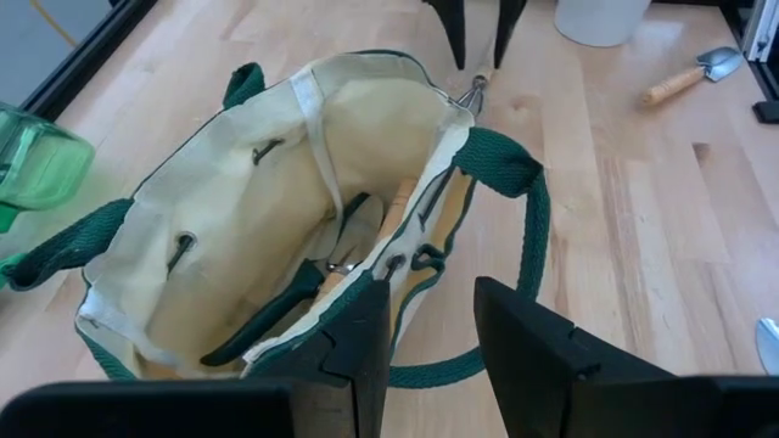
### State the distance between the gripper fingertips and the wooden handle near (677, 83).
~43.3 centimetres

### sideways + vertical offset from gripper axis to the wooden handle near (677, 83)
27.9 centimetres right and 5.4 centimetres up

